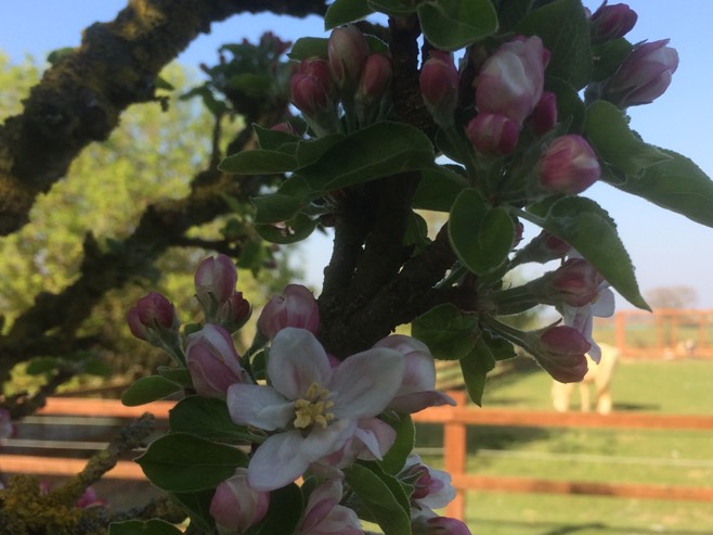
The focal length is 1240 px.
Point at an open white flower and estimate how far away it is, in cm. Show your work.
Position in the image: (310, 404)
Edge pixels: (249, 465), (390, 349)
Size in pixels = sqrt((390 - 249)^2 + (465 - 349)^2) = 183 px
Physical size: about 4.3 cm
Distance = focal length * physical size / size in pixels = 1240 * 4.3 / 183 = 29.1 cm
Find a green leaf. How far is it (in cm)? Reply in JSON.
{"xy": [653, 170], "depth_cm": 31.2}
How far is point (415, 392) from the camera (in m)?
0.301
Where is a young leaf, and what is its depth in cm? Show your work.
Position in the image: (592, 240)
Edge pixels: (552, 199), (648, 308)
Size in pixels = sqrt((648 - 552)^2 + (308 - 199)^2) = 145 px
Physical size: about 3.4 cm
Distance = focal length * physical size / size in pixels = 1240 * 3.4 / 145 = 29.1 cm
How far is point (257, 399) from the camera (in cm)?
30.0
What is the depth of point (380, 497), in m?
0.309
